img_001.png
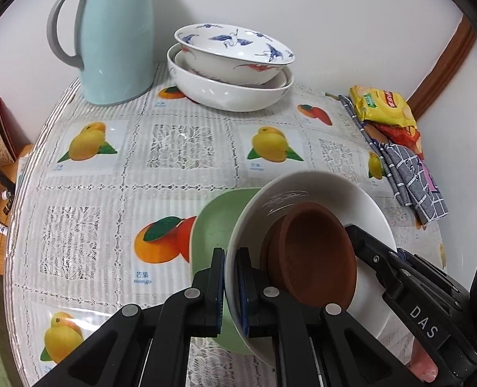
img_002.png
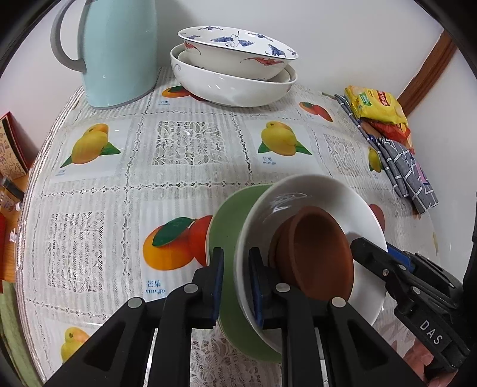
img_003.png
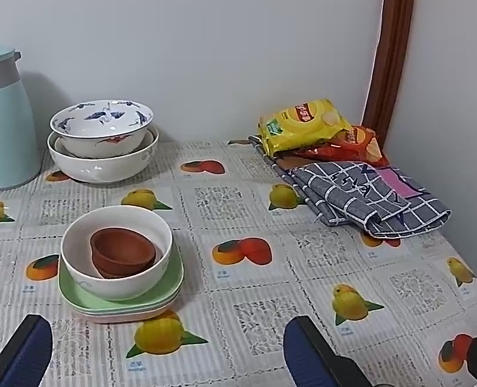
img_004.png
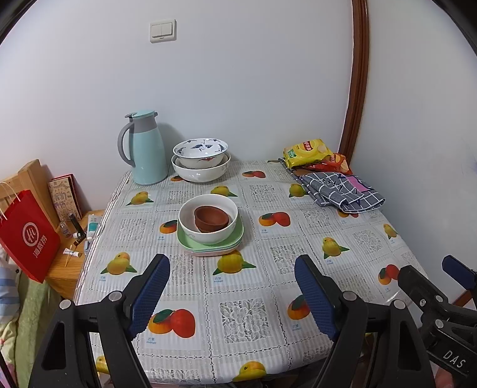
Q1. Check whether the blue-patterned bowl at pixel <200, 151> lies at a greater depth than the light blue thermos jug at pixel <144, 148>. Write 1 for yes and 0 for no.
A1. 1

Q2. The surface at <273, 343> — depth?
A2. 23.7 cm

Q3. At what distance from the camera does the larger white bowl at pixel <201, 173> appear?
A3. 55.2 cm

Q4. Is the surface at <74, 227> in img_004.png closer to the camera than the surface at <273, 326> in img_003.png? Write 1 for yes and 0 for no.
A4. 0

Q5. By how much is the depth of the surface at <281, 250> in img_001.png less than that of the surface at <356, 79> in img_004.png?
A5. 53.2 cm

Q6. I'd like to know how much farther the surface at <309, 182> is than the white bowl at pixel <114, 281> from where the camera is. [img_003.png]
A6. 27.9 cm

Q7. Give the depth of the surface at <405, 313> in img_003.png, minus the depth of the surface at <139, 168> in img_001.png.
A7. 23.9 cm

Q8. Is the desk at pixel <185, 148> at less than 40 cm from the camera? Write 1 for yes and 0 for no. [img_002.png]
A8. 1

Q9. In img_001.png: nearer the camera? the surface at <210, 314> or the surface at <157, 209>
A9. The surface at <210, 314>

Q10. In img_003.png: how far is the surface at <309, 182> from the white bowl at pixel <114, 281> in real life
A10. 37.9 cm

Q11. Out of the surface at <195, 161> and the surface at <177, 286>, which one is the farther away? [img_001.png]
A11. The surface at <195, 161>

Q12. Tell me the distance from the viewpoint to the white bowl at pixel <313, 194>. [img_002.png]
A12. 12.4 cm

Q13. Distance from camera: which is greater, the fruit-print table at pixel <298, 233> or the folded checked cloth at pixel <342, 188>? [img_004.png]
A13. The folded checked cloth

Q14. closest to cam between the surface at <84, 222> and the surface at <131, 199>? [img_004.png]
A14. The surface at <131, 199>

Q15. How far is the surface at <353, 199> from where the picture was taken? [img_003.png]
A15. 54.4 cm

